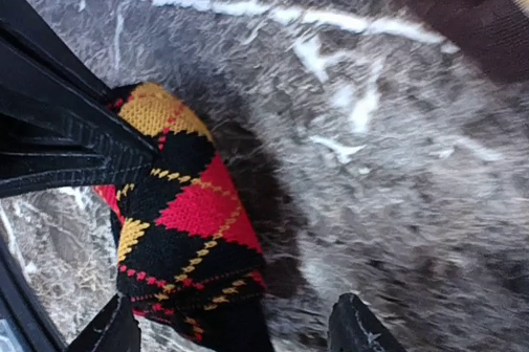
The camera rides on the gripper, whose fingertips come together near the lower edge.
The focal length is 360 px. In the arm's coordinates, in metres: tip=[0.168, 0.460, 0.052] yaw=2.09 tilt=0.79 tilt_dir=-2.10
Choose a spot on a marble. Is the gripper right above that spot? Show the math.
Marble: at (404, 181)
Spot straight below the gripper: (240, 337)
Offset right in the image ≈ 0.047 m
Offset up in the image ≈ 0.047 m
Image right, in the arm's axes = (cos(yaw), sin(yaw)) = (cos(2.09), sin(2.09)) = (-0.496, 0.868)
Image up, in the arm's axes = (-sin(yaw), cos(yaw)) = (-0.868, -0.496)
Move = offset right × image right + offset up × image up = 0.047 × (-0.496, 0.868) + 0.047 × (-0.868, -0.496) = (-0.064, 0.017) m
Target = tip + move = (0.168, 0.460) + (-0.064, 0.017) = (0.104, 0.477) m
Length of the move = √((-0.064)² + 0.017²) = 0.066 m
Lined up (within 0.02 m)? 0.066 ≥ 0.02, so no
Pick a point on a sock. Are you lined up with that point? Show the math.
Sock: at (191, 260)
Spot straight below the gripper: (240, 337)
Offset right in the image ≈ -0.013 m
Offset up in the image ≈ 0.024 m
Image right, in the arm's axes = (cos(yaw), sin(yaw)) = (cos(2.09), sin(2.09)) = (-0.496, 0.868)
Image up, in the arm's axes = (-sin(yaw), cos(yaw)) = (-0.868, -0.496)
Move = offset right × image right + offset up × image up = -0.013 × (-0.496, 0.868) + 0.024 × (-0.868, -0.496) = (-0.014, -0.023) m
Target = tip + move = (0.168, 0.460) + (-0.014, -0.023) = (0.154, 0.437) m
Length of the move = √((-0.014)² + (-0.023)²) = 0.027 m
Lined up (within 0.02 m)? 0.027 ≥ 0.02, so no
